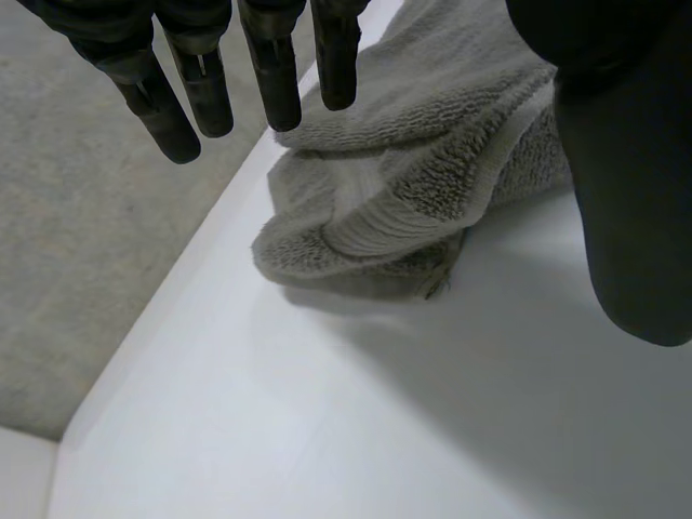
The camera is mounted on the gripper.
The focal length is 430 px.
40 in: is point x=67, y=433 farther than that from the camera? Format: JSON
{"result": false}

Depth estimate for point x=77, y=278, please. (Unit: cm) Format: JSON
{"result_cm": 62.2}

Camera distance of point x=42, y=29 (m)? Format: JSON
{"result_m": 0.549}

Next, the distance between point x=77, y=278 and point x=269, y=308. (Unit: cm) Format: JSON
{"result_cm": 45.3}

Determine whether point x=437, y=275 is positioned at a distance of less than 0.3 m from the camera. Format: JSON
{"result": true}

